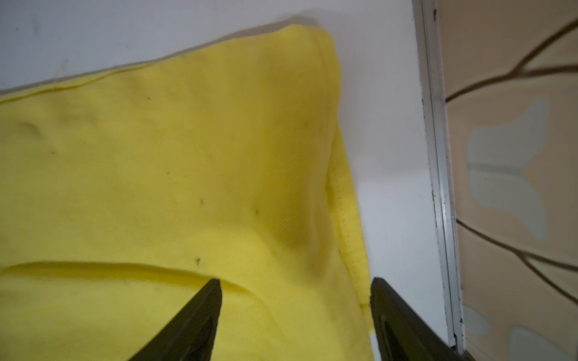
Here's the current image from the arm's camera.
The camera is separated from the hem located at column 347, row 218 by 15 centimetres.
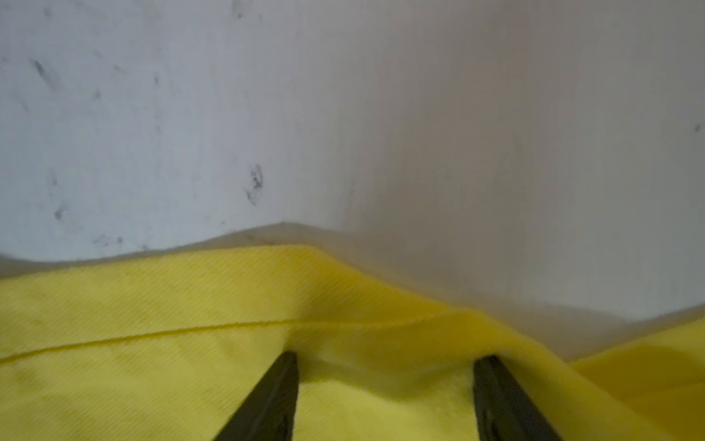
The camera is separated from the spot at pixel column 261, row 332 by 10 centimetres.
